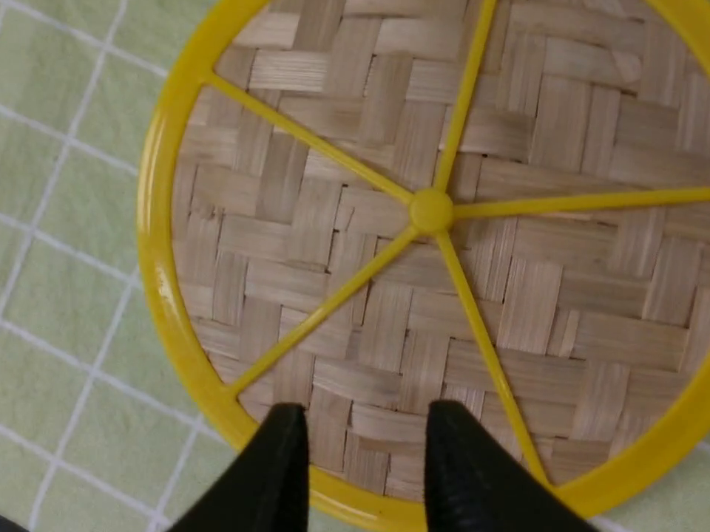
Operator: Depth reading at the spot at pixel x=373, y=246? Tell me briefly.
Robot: Around 24.0 cm.
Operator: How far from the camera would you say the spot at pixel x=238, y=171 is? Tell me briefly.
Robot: Close to 25.3 cm.
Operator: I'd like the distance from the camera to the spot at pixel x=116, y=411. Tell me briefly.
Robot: 27.9 cm.
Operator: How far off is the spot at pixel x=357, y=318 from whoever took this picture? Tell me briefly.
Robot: About 24.3 cm from the camera.
